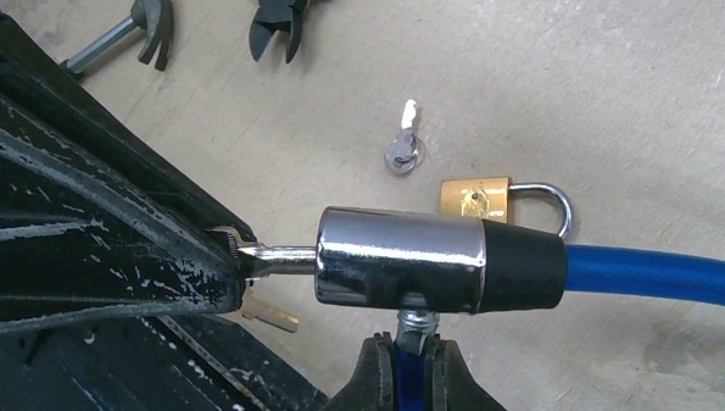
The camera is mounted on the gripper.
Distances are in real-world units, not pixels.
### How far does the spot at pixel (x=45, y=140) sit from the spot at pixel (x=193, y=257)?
approximately 3.7 cm

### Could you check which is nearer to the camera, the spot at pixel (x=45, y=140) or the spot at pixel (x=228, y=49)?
the spot at pixel (x=45, y=140)

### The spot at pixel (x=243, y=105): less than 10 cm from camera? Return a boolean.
false

